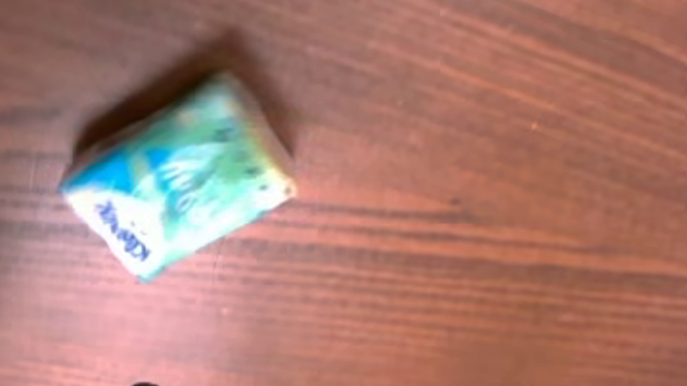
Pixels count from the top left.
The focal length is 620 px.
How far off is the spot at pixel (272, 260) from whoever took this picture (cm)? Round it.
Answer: From where the picture was taken, the spot at pixel (272, 260) is about 28 cm away.
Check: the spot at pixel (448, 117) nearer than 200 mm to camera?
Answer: nope
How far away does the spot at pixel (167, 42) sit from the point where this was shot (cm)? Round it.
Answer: The distance from the camera to the spot at pixel (167, 42) is 23 cm.
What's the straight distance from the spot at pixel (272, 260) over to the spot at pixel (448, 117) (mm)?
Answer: The segment joining the spot at pixel (272, 260) and the spot at pixel (448, 117) has a length of 100 mm.
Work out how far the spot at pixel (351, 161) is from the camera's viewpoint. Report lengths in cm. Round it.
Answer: The distance between the lens and the spot at pixel (351, 161) is 26 cm.
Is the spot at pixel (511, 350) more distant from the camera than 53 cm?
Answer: nope
